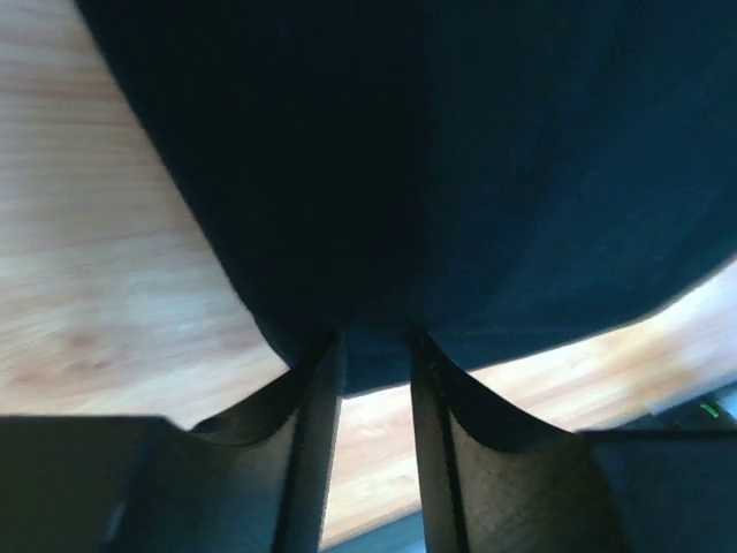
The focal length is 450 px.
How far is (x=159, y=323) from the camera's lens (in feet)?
0.414

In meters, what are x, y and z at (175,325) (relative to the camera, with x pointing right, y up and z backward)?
(-0.058, -0.013, -0.129)

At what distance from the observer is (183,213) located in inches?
4.18

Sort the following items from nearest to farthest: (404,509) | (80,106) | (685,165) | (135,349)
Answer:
(80,106)
(135,349)
(685,165)
(404,509)

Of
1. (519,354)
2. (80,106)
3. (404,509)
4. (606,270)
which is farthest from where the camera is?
(404,509)

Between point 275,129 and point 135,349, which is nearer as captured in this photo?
point 275,129

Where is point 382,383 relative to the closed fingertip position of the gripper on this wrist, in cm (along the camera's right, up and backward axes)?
(0.4, -2.0, -2.7)

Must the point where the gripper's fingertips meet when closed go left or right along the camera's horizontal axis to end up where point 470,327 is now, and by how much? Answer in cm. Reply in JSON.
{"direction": "right", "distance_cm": 3.8}

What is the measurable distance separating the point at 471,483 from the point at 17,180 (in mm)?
99

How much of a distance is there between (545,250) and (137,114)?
5.05 inches

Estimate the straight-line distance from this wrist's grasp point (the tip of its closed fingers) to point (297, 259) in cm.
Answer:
4.2

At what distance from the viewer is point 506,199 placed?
133mm

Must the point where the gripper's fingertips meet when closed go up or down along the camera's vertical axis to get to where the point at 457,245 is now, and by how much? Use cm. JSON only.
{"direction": "up", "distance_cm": 3.1}

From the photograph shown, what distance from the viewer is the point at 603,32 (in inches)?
4.11

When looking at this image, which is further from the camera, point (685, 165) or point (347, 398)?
point (347, 398)

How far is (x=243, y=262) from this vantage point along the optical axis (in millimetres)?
119

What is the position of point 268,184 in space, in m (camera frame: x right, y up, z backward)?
(-0.025, 0.022, -0.105)

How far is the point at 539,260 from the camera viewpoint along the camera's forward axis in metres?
0.159

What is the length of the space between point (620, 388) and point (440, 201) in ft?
0.987

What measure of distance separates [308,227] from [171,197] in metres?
0.033

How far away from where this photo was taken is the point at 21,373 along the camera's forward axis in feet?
0.393

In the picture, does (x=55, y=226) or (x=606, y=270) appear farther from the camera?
(x=606, y=270)

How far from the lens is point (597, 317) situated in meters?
0.207

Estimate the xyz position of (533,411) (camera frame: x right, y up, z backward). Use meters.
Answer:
(0.107, -0.090, -0.304)

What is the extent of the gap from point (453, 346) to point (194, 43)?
13.5cm

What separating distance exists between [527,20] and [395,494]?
30.5 cm

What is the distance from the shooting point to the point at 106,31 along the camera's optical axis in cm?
7.6
